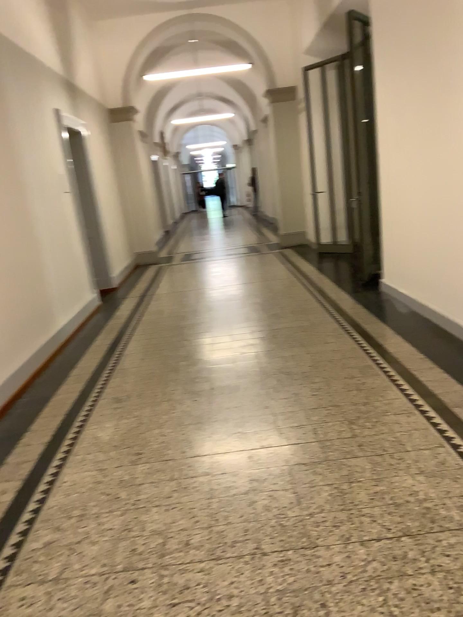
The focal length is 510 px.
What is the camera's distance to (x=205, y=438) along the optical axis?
2.99m

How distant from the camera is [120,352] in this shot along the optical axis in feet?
15.5

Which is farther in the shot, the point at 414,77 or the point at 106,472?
the point at 414,77

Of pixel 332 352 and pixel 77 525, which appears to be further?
pixel 332 352

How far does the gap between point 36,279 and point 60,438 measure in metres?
2.05

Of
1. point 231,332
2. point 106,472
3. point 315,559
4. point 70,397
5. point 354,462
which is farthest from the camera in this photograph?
point 231,332

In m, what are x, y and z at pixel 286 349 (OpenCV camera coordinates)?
(0.46, 0.36, 4.33)

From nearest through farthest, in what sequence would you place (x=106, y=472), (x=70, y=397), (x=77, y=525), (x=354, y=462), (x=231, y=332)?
1. (x=77, y=525)
2. (x=354, y=462)
3. (x=106, y=472)
4. (x=70, y=397)
5. (x=231, y=332)

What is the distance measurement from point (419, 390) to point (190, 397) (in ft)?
4.98

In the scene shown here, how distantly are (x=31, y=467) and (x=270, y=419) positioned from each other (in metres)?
1.40

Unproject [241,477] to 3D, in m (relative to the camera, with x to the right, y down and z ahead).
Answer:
(0.04, 0.85, 2.56)

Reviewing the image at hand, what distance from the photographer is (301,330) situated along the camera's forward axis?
4.78m

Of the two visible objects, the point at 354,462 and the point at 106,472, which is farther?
the point at 106,472

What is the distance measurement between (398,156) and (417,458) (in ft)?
10.6

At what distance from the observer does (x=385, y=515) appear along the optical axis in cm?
216

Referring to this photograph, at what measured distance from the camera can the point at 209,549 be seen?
208cm

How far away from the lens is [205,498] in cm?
242

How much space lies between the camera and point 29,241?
465 centimetres

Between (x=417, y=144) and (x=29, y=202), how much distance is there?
3.49 m

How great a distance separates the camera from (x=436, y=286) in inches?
177

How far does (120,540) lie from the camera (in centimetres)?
221

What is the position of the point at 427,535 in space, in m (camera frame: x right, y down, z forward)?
(0.76, 0.90, 2.03)

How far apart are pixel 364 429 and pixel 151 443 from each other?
1.22 meters
